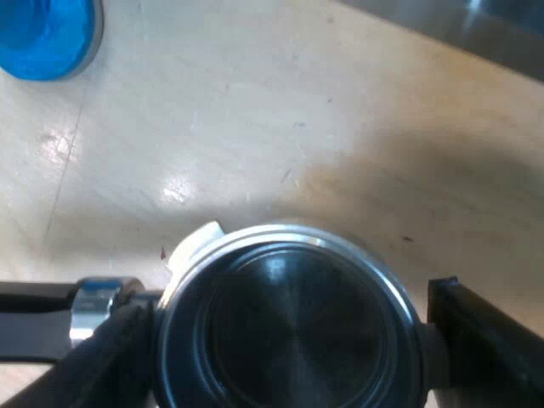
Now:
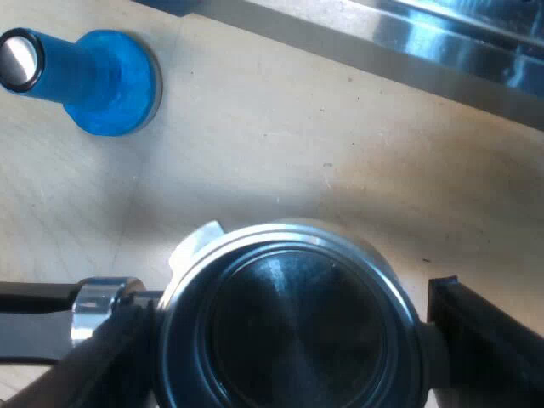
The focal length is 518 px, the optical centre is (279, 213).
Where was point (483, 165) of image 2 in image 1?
[482, 129]
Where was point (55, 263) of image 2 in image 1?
out of view
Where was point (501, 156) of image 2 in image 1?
[504, 119]
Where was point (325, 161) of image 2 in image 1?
[298, 119]
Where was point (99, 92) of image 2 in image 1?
[20, 24]
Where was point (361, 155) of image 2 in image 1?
[341, 113]
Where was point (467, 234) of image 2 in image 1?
[459, 209]
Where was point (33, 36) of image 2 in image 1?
out of view
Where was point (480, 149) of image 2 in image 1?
[480, 109]
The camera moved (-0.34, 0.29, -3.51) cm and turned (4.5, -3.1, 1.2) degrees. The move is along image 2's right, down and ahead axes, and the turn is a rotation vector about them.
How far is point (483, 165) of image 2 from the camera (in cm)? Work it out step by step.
In image 1: (482, 129)
Lens distortion: small
Without the rotation = (482, 129) rotated by (-4.5, 3.1, -1.2) degrees = (511, 164)
Disparity in x = 511 - 483 = 28 px
Pixels from centre = 511 - 279 = 232 px
Depth = (focal length * move right - pixels from centre * move ahead) / disparity = (518 * (-0.34) - 232 * (-3.51)) / 28 = (-176.12 - (-814.32)) / 28 = 638.2 / 28 = 22.8 cm
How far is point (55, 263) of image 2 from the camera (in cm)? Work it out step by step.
In image 1: out of view, so can't triangulate
Depth by eye ~ 28.1 cm
